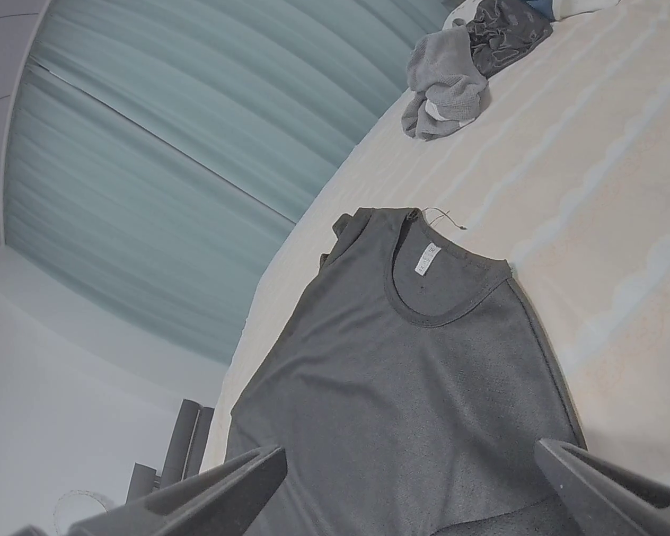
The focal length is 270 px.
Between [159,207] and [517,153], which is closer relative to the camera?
[517,153]

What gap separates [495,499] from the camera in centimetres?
8.8

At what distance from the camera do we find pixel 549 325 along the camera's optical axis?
12.0cm

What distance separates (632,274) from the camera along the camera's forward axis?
8.8 centimetres

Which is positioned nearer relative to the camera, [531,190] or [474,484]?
[474,484]

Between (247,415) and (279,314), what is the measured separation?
26.1 cm

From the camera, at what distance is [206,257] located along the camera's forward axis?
1.924 meters

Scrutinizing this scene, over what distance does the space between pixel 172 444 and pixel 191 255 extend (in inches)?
55.60

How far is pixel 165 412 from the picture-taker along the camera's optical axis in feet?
6.510

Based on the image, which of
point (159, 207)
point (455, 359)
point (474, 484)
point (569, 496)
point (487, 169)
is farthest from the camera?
point (159, 207)

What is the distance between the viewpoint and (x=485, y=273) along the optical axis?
7.02 inches

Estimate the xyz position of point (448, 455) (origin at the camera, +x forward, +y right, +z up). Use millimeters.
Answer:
(128, 63, -109)

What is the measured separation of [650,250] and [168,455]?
257.5 cm

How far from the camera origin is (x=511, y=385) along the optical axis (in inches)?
4.67

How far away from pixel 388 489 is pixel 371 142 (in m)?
0.982

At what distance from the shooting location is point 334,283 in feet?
1.406

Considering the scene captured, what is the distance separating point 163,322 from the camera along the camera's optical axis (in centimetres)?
224.7

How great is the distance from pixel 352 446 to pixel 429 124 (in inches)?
17.86

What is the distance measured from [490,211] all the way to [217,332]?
251.1cm

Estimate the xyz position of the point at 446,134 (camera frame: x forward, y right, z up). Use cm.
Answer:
(38.4, 16.0, 21.0)

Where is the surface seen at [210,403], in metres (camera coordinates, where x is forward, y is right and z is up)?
(2.235, -1.156, -1.143)

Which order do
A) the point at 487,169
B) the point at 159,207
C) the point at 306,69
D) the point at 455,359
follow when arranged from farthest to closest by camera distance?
the point at 159,207, the point at 306,69, the point at 487,169, the point at 455,359

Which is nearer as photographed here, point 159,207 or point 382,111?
point 382,111
